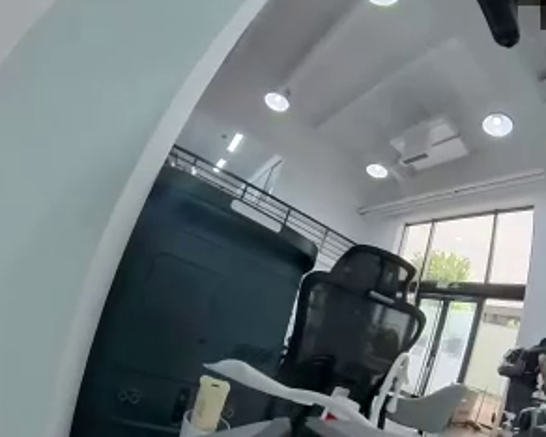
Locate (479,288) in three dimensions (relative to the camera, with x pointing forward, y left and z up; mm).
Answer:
(4557, -4007, -1193)

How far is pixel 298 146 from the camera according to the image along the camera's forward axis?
255.24 inches

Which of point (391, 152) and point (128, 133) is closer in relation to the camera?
point (128, 133)

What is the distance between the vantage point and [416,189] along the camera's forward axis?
6136 millimetres

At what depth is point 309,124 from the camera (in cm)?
644.8

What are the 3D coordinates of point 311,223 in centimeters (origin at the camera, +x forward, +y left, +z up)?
(663.2, -89.6, -9.7)

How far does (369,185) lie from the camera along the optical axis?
7.04m

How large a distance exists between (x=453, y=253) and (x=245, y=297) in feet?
20.64

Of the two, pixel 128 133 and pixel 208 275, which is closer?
pixel 128 133

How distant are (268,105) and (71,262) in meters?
6.18

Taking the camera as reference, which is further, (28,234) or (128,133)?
(128,133)

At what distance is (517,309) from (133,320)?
5.77m

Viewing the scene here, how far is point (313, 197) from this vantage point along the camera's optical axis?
664.2 cm

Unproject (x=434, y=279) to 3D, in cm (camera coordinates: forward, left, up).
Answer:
(558.5, -359.1, -123.1)

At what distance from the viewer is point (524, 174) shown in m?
4.09

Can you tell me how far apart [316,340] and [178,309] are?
55.4cm

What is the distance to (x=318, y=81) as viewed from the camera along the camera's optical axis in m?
5.35

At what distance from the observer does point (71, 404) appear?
1.134 ft

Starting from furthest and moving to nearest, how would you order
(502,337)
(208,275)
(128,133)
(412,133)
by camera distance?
(412,133) > (502,337) > (208,275) > (128,133)

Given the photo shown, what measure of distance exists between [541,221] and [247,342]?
19.009ft

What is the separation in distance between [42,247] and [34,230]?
0.061 feet

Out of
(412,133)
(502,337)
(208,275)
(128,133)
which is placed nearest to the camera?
(128,133)

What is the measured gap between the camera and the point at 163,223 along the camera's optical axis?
0.57 metres
